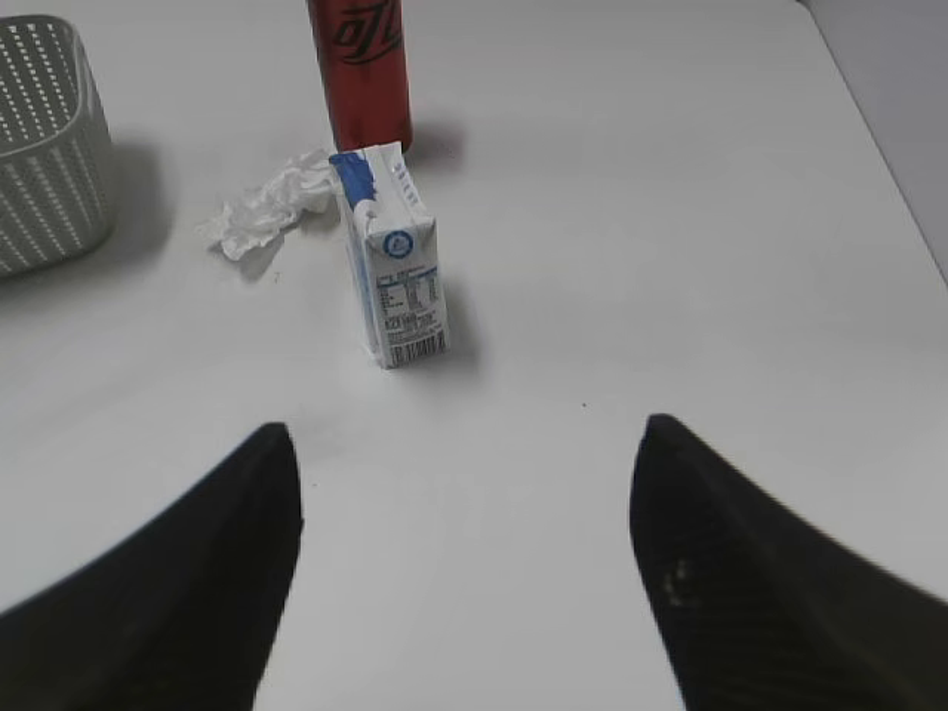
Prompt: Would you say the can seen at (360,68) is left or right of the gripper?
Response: Should be left.

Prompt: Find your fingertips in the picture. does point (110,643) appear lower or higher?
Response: In the picture, point (110,643) appears lower than the fingertips.

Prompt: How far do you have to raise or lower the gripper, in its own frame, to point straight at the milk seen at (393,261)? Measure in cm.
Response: The gripper should go 3.7 cm down.

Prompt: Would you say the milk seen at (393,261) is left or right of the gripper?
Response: Should be left.

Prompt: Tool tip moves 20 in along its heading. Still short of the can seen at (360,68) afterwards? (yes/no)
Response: No

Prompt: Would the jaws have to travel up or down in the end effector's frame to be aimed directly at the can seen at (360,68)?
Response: It's up in the gripper's frame.

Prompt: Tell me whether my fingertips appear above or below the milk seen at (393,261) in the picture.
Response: The fingertips appear below the milk seen at (393,261) in the picture.

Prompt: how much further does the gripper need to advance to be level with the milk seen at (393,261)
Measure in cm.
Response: Around 21.9 cm to go.

